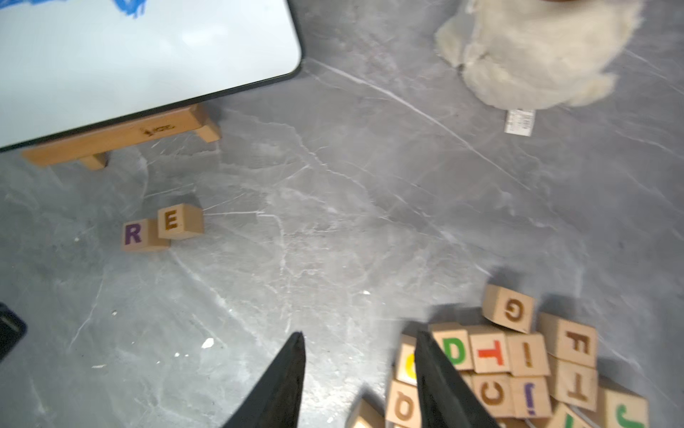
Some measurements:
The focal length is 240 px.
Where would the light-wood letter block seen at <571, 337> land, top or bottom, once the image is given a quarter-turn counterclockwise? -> Top.
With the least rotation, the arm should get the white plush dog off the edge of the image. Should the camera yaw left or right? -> Left.
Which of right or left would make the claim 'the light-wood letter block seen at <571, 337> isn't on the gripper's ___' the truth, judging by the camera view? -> Left.
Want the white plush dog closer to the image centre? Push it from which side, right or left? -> Right.
